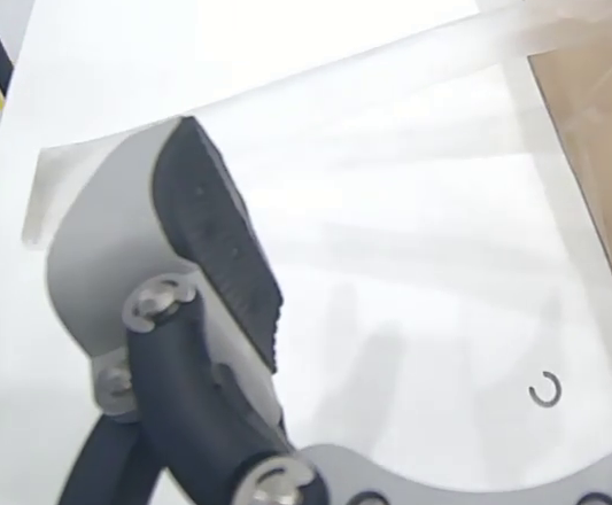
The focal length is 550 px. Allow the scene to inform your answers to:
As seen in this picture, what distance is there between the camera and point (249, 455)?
2.92 inches

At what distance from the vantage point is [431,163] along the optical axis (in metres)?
0.341

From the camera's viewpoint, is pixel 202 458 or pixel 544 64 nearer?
pixel 202 458

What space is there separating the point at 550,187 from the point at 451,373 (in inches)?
5.49

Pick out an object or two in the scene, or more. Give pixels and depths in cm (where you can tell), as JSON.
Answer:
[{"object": "small ring", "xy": [547, 389]}, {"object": "white counter", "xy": [217, 13], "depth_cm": 37.3}, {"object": "clear strip", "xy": [537, 13]}]

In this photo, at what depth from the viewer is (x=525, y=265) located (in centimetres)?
31.7

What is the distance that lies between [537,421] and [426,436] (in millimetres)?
60

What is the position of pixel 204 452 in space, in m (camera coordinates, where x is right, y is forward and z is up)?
(-0.011, 0.074, -0.023)

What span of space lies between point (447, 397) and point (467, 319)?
0.042m

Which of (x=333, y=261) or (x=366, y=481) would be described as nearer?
(x=366, y=481)

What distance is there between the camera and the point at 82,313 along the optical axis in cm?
9.1

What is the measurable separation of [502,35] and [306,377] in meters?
0.191

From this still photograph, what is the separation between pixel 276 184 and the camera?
330mm

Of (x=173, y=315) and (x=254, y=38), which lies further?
(x=254, y=38)

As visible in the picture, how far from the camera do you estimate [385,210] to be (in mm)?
328

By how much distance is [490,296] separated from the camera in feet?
1.017

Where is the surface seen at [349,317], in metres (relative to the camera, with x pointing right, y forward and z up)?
(0.023, 0.304, -0.034)

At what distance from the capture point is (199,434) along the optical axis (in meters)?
0.075
